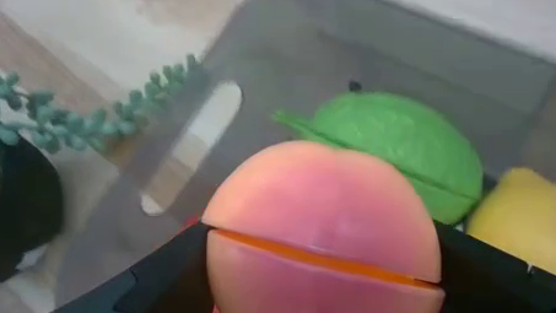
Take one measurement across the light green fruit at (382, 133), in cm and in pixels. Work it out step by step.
Actual span: about 6.2 cm
Edge pixels: (329, 101), (481, 193)
Span in pixels = sqrt((481 - 329)^2 + (193 - 101)^2) = 178 px
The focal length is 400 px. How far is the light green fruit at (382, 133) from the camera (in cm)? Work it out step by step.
Depth = focal length * actual span / span in pixels = 400 * 6.2 / 178 = 13.9 cm
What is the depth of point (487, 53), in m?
0.18
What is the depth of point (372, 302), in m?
0.08
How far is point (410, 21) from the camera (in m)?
0.20
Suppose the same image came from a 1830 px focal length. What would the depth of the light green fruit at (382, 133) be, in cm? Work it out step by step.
Depth = focal length * actual span / span in pixels = 1830 * 6.2 / 178 = 63.7 cm
